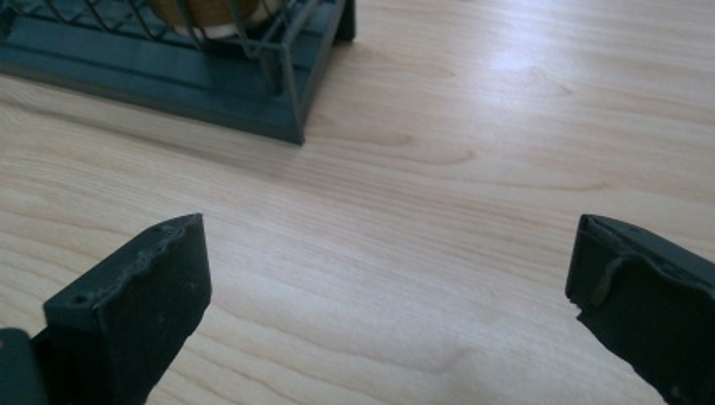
closest to lens, the surface at (252, 319) or the surface at (363, 36): surface at (252, 319)
estimated depth of the surface at (314, 49) (inches): 8
camera depth of the surface at (420, 235) (inches): 7
the surface at (526, 275) camera distance (inches): 6
